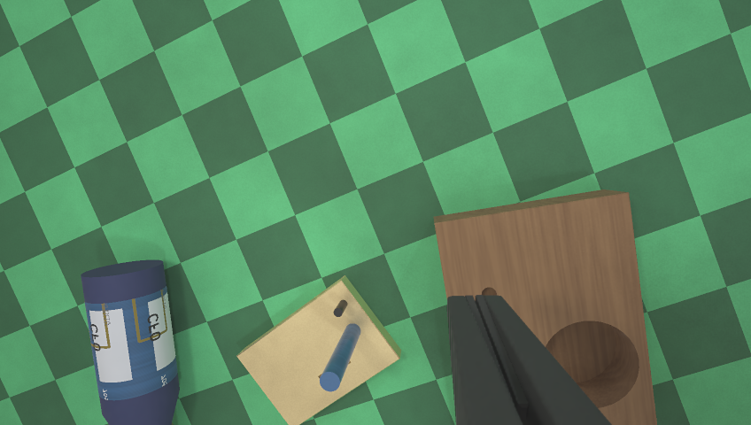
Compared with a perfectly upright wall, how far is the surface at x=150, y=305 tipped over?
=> roughly 18 deg
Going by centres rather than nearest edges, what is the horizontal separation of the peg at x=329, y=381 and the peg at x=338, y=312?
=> roughly 1.7 cm
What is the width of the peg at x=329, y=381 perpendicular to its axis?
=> roughly 1.0 cm
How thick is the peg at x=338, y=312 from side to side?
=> roughly 0.5 cm
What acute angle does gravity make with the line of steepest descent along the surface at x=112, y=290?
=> roughly 69 deg
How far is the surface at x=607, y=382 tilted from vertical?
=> roughly 0 deg
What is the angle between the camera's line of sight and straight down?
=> roughly 10 deg
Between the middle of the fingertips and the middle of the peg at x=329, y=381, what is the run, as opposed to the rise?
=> roughly 8.1 cm
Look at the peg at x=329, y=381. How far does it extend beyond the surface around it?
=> roughly 5.7 cm
